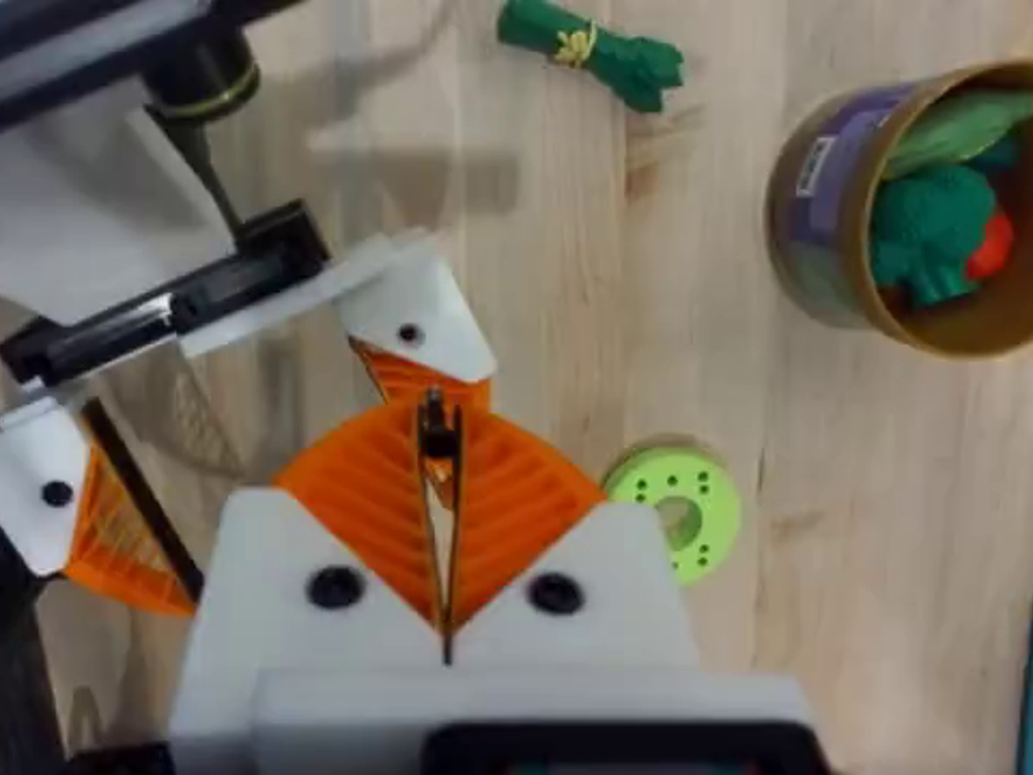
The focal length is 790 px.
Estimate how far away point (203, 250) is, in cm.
23.0
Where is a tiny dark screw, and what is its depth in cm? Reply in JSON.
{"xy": [57, 494], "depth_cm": 27.1}
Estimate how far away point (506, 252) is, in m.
0.442
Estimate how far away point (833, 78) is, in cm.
43.9
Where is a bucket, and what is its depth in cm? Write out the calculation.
Pixel: (827, 175)
Opposite edges: (936, 78), (936, 351)
Span in the image = 351 - 78 = 273 px
Actual span ~ 13.1 cm
Distance from the camera = focal length * actual span / span in the image = 790 * 13.1 / 273 = 37.9 cm
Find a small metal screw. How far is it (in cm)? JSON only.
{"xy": [334, 584], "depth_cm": 13.9}
